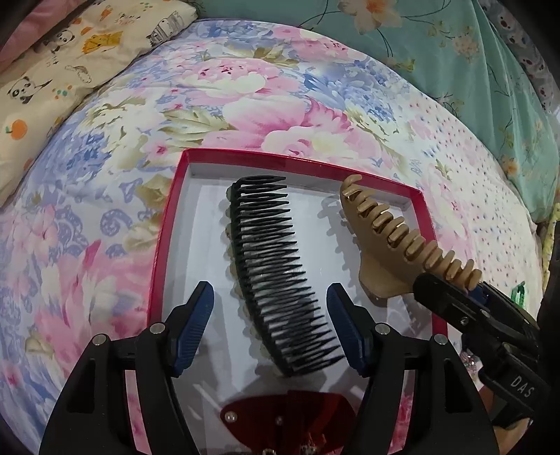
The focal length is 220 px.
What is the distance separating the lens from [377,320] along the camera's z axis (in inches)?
5.50

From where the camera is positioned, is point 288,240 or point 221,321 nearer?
point 221,321

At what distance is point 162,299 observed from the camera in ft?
0.350

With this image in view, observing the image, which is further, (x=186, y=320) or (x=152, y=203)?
(x=152, y=203)

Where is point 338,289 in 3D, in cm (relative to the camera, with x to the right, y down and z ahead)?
(3.5, 3.0, 10.5)

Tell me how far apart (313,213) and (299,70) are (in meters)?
0.224

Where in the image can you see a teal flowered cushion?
[455, 70]

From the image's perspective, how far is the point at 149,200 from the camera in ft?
0.443

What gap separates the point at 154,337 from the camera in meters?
0.068

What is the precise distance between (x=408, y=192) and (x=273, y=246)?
140mm

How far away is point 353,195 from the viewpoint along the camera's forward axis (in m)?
0.143

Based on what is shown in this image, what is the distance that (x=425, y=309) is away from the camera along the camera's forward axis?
150 mm

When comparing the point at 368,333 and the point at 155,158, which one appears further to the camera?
the point at 155,158

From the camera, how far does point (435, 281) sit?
0.090 meters

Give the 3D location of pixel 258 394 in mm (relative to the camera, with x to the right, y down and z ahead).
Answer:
(-7, 101, 105)

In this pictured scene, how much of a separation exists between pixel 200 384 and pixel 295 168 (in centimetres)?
15.8

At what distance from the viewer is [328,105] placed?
0.718 ft

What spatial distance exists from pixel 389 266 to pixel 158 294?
0.143 m
